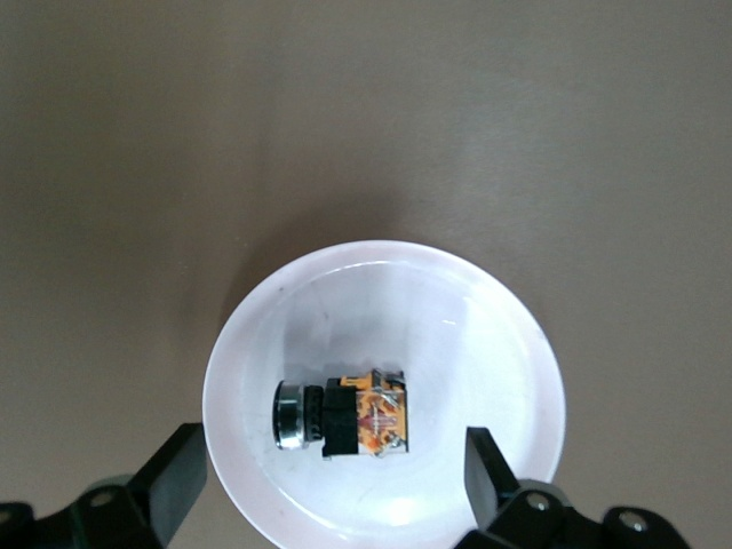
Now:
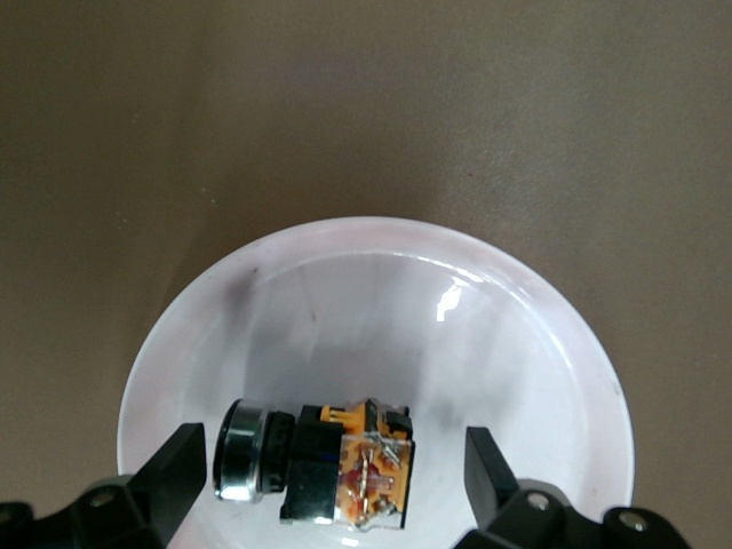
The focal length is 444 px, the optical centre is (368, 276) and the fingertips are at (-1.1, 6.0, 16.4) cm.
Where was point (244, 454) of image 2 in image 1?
[292, 414]
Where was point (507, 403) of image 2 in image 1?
[471, 358]
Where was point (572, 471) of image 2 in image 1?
[526, 400]
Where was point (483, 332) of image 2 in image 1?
[447, 310]
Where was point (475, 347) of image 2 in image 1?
[443, 322]
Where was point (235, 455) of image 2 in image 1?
[287, 415]
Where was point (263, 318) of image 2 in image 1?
[291, 321]
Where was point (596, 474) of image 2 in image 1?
[542, 400]
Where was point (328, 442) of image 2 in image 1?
[348, 399]
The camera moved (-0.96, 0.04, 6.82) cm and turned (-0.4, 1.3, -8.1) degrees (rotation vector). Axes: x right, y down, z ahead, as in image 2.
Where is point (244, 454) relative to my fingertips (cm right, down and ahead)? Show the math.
In image 1: (292, 414)
Lens distortion: small
Corrected for the turn = (292, 414) rotated by (0.4, -1.3, 8.1) degrees = (263, 398)
Shift in y = 398 − 454 = -56 px
Pixels from centre = 398 − 276 = 122 px
Depth = (focal length × move down − pixels from centre × move ahead) ÷ shift = (444 × 0.04 − 122 × 6.82) ÷ (-56) = (17.76 − 832.04) ÷ (-56) = -814.28 ÷ (-56) = 14.5 cm
Right of the camera = (x − centre x) × depth ÷ focal length = (244 − 368) × 14.5 ÷ 444 = -4.0 cm
Down from the camera = (y − centre y) × depth ÷ focal length = (454 − 276) × 14.5 ÷ 444 = 5.8 cm
From the fingertips = (right, down, depth) − fingertips = (-4.0, 5.8, 14.5) − (-1.1, 6.0, 16.4) = (-2.9, -0.2, -1.9) cm
Between the fingers? maybe
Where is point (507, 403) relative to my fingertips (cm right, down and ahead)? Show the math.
In image 1: (471, 358)
Lens distortion: small
Corrected for the turn = (471, 358) rotated by (0.4, -1.3, 8.1) degrees = (448, 367)
Shift in x = 448 − 507 = -59 px
Pixels from centre = 448 − 368 = 80 px
Depth = (focal length × move right − pixels from centre × move ahead) ÷ shift = (444 × (-0.96) − 80 × 6.82) ÷ (-59) = (-426.24 − 545.6) ÷ (-59) = -971.84 ÷ (-59) = 16.5 cm
Right of the camera = (x − centre x) × depth ÷ focal length = (507 − 368) × 16.5 ÷ 444 = 5.2 cm
Down from the camera = (y − centre y) × depth ÷ focal length = (403 − 276) × 16.5 ÷ 444 = 4.7 cm
From the fingertips = (right, down, depth) − fingertips = (5.2, 4.7, 16.5) − (-1.1, 6.0, 16.4) = (6.3, -1.3, 0.1) cm
Between the fingers? no
